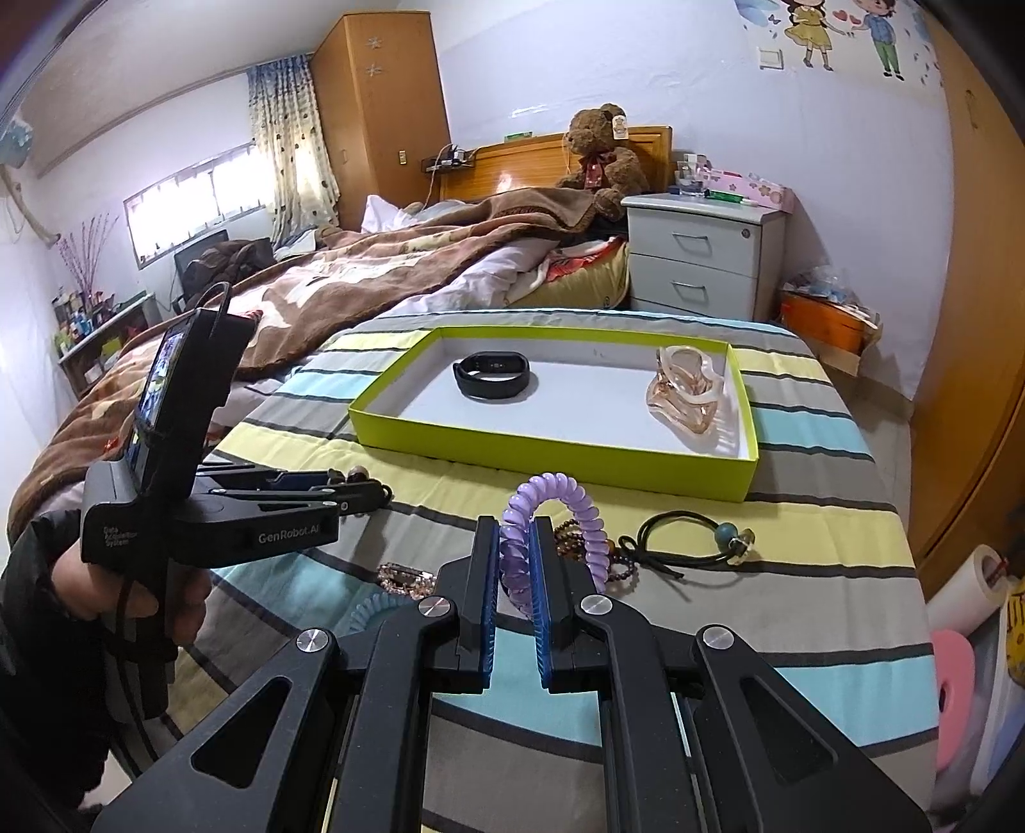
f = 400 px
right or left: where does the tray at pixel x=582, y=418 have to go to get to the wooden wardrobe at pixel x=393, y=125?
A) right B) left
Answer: B
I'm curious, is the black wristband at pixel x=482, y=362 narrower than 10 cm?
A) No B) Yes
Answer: B
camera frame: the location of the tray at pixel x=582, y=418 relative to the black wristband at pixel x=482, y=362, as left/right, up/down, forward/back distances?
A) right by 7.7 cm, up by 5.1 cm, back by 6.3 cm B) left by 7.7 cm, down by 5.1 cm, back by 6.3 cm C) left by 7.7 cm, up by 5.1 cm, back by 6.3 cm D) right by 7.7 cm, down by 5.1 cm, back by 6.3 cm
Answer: D
